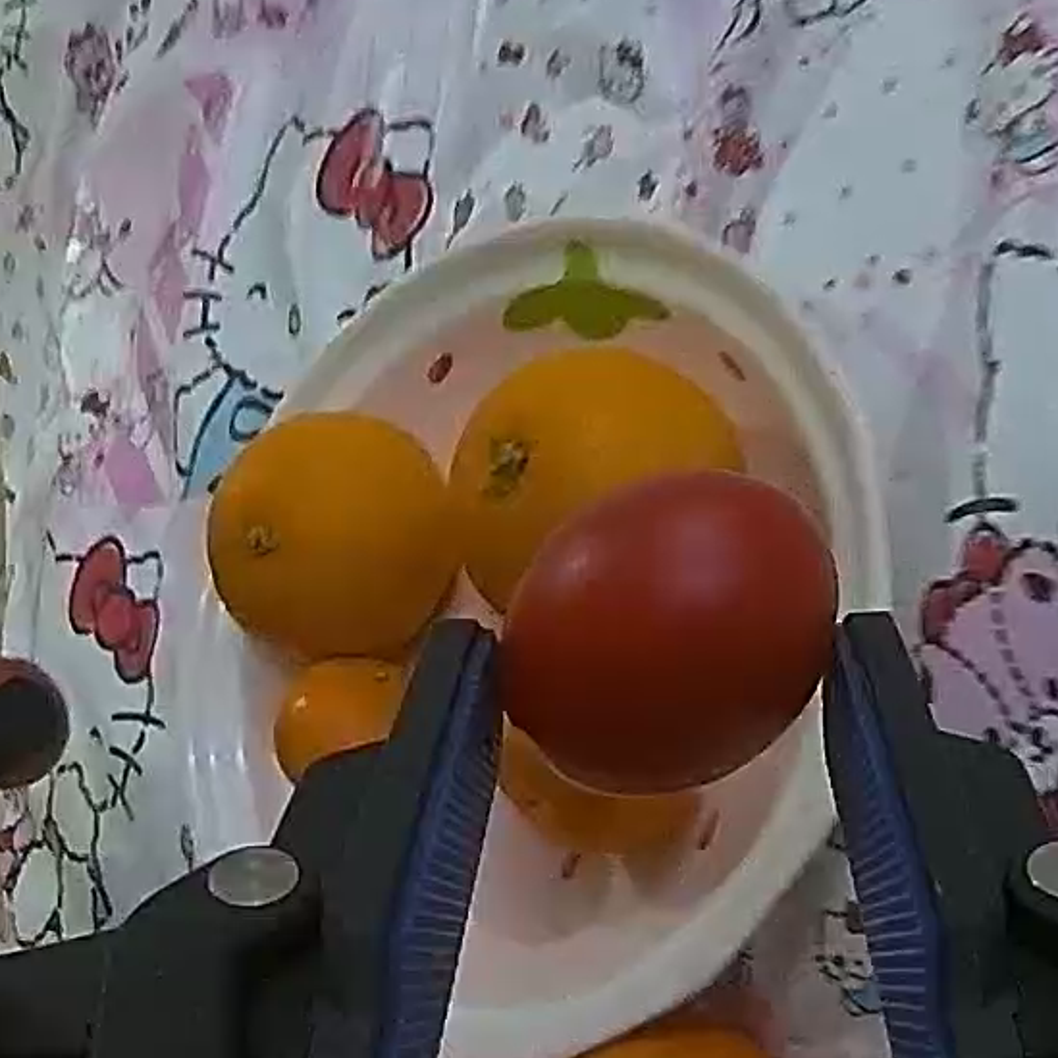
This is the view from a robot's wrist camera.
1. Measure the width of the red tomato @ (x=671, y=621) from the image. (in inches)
1.5 in
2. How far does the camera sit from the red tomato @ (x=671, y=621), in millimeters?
113 mm
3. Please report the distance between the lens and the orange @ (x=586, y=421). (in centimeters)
22.5 cm
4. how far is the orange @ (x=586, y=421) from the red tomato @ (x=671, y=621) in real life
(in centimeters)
11.4 cm
